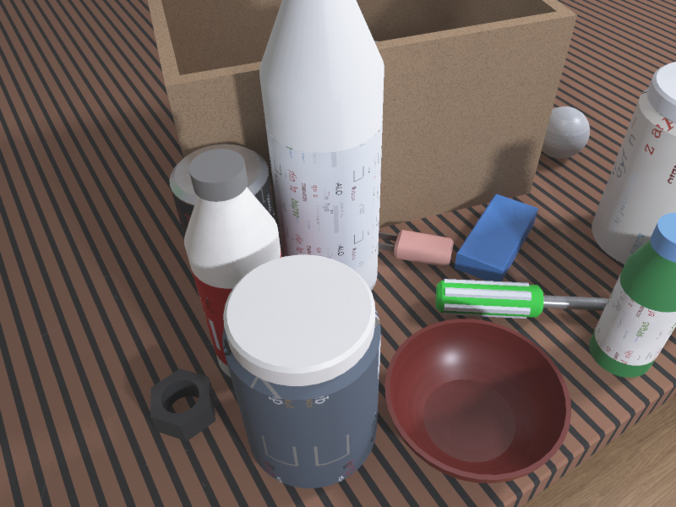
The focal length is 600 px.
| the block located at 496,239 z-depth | 49.4 cm |
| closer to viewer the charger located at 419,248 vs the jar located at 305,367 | The jar |
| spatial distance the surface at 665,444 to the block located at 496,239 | 90.5 cm |
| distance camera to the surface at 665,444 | 115.1 cm |
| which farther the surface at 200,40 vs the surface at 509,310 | The surface at 200,40 |
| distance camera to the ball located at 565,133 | 56.5 cm |
